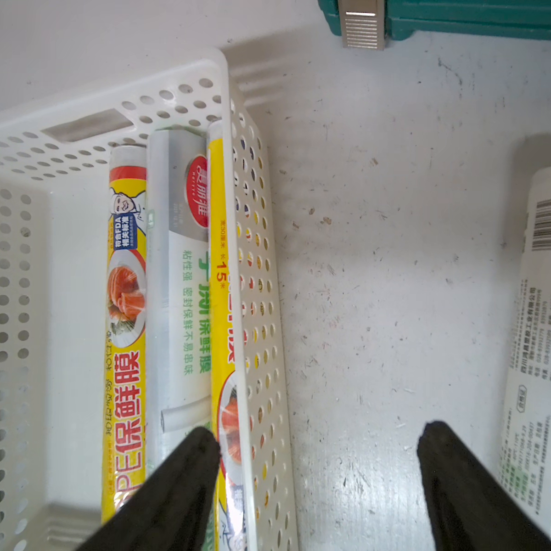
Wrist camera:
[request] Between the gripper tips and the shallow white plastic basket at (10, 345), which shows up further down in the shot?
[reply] the gripper tips
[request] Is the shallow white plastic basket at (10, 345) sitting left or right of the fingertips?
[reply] left
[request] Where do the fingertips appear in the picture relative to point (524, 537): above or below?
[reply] above
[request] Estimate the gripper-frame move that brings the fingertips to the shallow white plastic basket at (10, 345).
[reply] 26.1 cm to the left, 8.4 cm down and 14.5 cm forward
